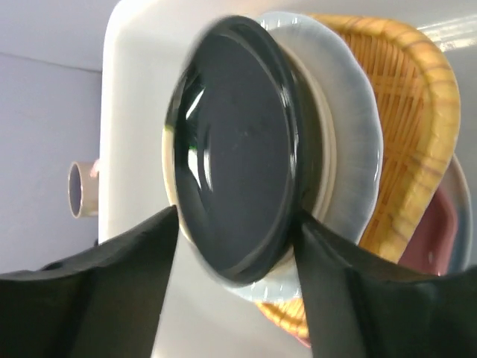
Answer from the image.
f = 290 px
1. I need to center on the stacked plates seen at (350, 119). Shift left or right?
right
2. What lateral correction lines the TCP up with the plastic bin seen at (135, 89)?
110 millimetres left
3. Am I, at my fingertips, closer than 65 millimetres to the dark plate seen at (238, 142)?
yes
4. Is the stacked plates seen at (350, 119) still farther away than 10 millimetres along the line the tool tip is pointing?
yes
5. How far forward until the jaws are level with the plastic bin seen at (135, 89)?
183 millimetres
